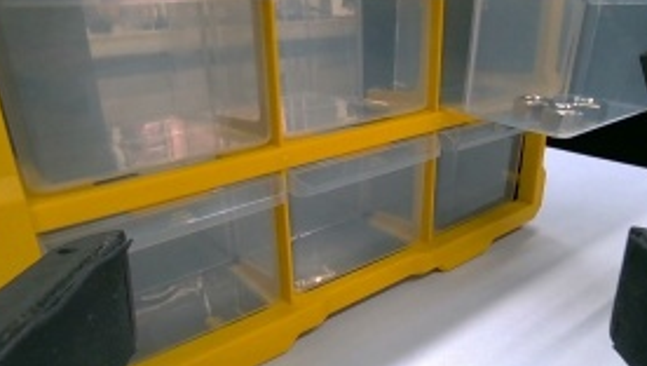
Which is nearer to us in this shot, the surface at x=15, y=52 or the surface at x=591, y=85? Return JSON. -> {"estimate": "surface at x=15, y=52"}
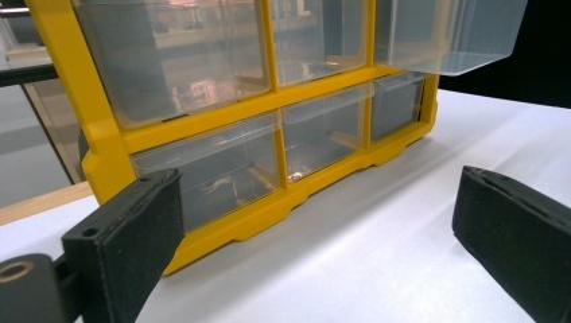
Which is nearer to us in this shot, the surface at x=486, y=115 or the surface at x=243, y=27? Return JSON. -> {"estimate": "surface at x=243, y=27"}
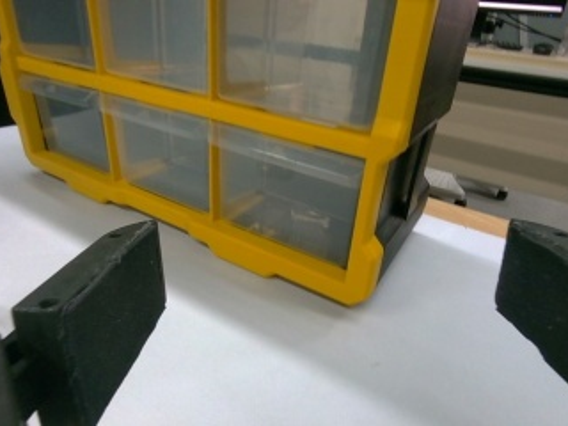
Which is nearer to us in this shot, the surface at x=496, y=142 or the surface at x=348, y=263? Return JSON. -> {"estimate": "surface at x=348, y=263"}
